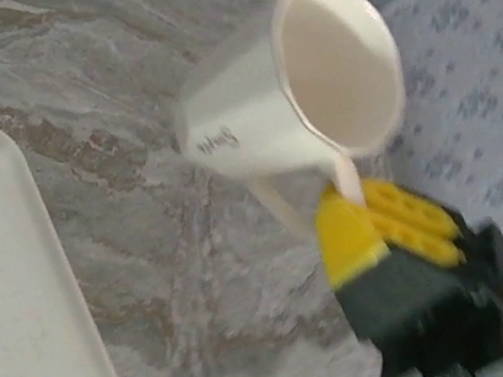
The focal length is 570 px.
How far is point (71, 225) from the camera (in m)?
0.387
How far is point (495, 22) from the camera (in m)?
0.675
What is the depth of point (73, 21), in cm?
42.7
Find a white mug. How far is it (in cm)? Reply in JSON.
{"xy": [276, 97], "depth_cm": 24.3}
